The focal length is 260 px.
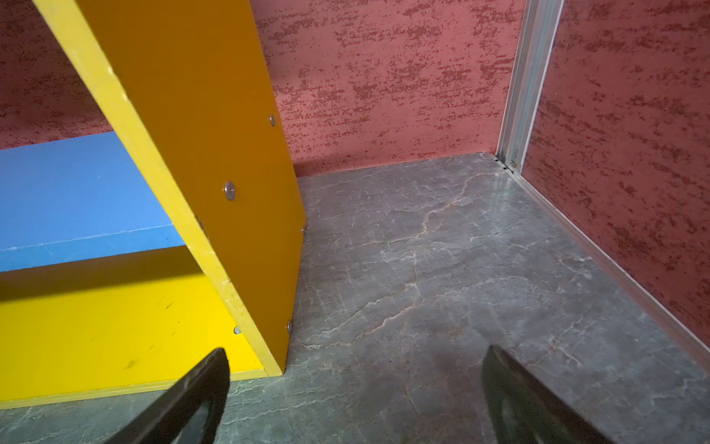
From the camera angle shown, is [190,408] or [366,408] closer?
[190,408]

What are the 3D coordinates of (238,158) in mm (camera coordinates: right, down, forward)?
(-76, -39, 167)

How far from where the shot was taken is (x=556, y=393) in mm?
177

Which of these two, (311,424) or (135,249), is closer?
(135,249)

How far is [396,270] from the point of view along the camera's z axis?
0.27 m

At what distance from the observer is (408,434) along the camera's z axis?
17.0 cm

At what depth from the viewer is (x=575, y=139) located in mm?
343

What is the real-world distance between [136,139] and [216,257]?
0.193 feet

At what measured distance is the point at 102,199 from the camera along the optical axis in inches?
5.85

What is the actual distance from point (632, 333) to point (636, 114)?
207 millimetres

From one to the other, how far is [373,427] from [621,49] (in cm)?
40.9

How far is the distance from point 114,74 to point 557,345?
11.48 inches

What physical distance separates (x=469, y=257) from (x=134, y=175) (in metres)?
0.29

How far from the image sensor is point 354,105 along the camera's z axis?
41.9 centimetres

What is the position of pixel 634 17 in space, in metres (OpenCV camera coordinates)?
(0.276, -0.189, 0.256)

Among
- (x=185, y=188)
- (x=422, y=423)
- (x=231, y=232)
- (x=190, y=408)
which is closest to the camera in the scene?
(x=190, y=408)

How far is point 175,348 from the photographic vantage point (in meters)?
0.22

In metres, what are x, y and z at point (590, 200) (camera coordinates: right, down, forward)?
(0.298, -0.026, 0.333)

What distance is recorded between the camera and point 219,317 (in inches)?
9.45

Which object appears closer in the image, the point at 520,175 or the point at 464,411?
the point at 464,411

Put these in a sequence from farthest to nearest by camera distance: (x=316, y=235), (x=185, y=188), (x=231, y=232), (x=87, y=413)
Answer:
(x=316, y=235) → (x=87, y=413) → (x=231, y=232) → (x=185, y=188)

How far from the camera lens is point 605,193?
31.0 centimetres

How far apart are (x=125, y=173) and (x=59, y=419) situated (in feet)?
0.63
